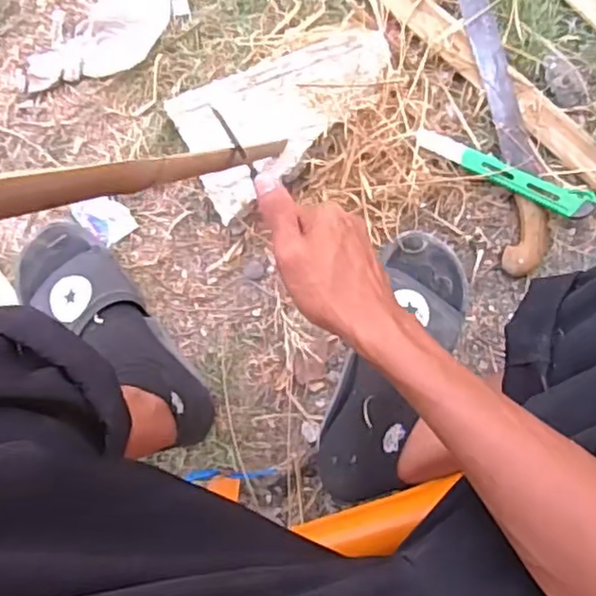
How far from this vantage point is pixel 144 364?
1.950 ft

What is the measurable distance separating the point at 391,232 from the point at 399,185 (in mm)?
49

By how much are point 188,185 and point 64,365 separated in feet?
1.00

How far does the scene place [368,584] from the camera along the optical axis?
35.5 centimetres

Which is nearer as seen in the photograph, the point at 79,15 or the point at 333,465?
the point at 333,465

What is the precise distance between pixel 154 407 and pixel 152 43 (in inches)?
14.76

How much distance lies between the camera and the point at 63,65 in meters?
0.71

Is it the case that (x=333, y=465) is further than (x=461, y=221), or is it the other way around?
(x=461, y=221)

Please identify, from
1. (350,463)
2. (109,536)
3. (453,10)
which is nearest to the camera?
(109,536)

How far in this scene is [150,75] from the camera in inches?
26.87

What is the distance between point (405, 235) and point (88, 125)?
355 millimetres

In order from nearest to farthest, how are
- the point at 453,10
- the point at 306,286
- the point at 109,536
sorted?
the point at 109,536, the point at 306,286, the point at 453,10

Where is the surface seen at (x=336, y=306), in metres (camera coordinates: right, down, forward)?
(0.025, 0.004, 0.394)

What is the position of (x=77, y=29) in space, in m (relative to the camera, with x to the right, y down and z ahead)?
(-0.231, -0.288, 0.706)

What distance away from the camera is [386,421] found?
53.6 cm

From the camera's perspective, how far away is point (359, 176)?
0.66 metres

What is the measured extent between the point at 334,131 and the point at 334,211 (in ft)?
0.79

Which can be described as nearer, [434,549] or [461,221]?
[434,549]

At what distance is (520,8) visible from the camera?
0.65m

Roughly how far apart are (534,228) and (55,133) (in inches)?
20.22

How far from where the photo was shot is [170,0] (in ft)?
2.24

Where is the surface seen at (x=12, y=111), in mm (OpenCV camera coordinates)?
(-298, -200, 716)

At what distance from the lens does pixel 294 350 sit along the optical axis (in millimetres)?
669
